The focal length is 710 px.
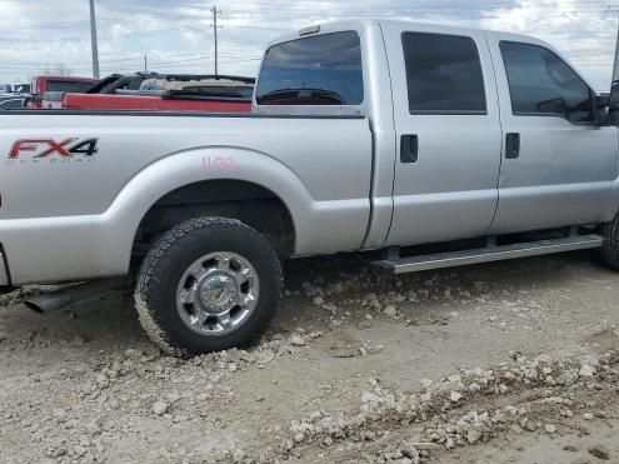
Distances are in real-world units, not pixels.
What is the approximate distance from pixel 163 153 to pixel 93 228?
56 centimetres

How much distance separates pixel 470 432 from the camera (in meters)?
3.34

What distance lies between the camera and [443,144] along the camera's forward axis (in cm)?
479

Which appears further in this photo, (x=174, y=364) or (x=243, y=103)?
(x=243, y=103)

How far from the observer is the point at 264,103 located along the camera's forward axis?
19.0ft

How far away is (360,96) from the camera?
185 inches

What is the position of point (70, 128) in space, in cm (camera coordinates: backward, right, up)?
(-367, -123, 53)

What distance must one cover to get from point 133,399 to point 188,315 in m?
0.60

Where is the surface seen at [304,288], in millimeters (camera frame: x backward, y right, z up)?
(-5468, -39, -437)

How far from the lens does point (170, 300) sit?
3966 mm

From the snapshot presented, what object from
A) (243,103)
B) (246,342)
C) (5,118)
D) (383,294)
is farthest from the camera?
(243,103)

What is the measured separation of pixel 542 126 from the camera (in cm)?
532

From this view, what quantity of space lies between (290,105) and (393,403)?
8.50 ft

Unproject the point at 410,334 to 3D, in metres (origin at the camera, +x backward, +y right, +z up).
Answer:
(-4.68, 0.68, -0.68)

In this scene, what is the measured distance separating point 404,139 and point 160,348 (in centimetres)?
203

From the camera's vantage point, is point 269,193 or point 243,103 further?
point 243,103

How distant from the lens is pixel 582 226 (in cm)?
617

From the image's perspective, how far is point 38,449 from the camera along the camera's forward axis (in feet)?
10.5

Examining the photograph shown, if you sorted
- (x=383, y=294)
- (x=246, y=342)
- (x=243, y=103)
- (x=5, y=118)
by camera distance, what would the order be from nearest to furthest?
(x=5, y=118) → (x=246, y=342) → (x=383, y=294) → (x=243, y=103)

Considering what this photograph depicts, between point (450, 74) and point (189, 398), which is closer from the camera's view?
point (189, 398)

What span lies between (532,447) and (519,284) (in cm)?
273

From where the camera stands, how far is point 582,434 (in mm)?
3386

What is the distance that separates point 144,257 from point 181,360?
2.22 feet
